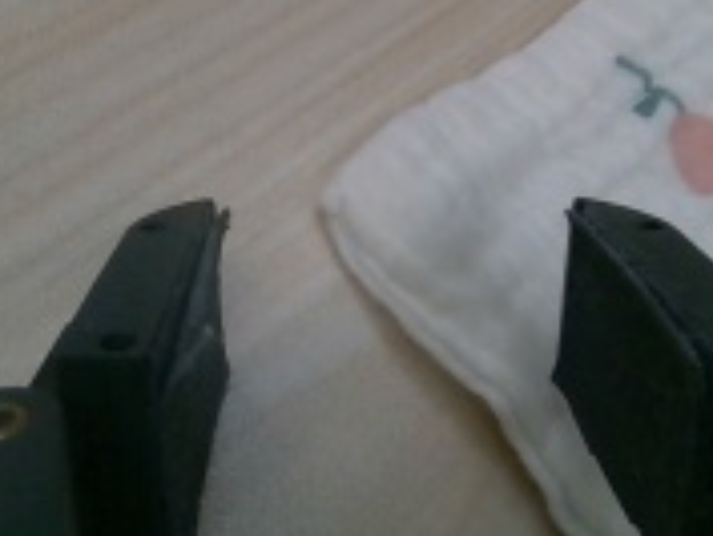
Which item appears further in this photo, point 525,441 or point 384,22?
point 384,22

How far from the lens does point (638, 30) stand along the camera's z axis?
15.1 cm

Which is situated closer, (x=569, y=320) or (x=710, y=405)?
(x=710, y=405)

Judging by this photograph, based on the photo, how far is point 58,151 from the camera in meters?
0.119

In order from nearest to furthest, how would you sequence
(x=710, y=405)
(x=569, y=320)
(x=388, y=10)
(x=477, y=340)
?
(x=710, y=405) < (x=569, y=320) < (x=477, y=340) < (x=388, y=10)

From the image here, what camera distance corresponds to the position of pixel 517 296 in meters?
0.125

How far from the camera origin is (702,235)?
136 mm

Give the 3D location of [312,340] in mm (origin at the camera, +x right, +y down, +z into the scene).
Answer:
(-6, 9, 116)

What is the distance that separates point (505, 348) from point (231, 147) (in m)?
0.048

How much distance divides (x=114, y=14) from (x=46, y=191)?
32 mm

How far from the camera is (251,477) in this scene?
107mm

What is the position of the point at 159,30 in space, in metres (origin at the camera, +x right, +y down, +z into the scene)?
(-0.030, -0.036, 0.131)

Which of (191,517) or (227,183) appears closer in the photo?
(191,517)

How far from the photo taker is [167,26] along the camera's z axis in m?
0.131

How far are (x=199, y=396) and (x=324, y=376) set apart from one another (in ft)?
0.109

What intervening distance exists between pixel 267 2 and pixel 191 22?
13 millimetres

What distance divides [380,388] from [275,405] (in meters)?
0.014

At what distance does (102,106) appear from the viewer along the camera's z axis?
123mm

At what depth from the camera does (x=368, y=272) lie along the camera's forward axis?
0.121 meters

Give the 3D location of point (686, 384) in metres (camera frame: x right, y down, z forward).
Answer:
(0.026, 0.009, 0.072)

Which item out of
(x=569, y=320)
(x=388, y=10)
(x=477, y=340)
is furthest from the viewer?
(x=388, y=10)

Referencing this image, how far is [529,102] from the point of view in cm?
13.9
